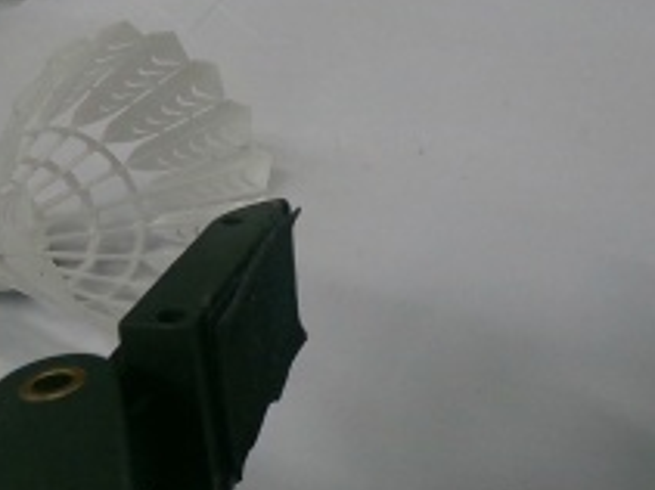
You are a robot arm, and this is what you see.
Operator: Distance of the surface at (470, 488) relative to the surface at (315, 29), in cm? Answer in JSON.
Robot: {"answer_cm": 15.1}
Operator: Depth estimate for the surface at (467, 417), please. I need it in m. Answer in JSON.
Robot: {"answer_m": 0.123}
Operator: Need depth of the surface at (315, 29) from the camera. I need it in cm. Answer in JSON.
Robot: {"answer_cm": 21.4}
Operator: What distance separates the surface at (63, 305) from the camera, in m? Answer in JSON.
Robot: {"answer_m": 0.141}
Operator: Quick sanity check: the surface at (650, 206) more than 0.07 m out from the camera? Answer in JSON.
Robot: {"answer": true}
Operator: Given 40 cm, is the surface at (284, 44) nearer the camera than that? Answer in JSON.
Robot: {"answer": true}
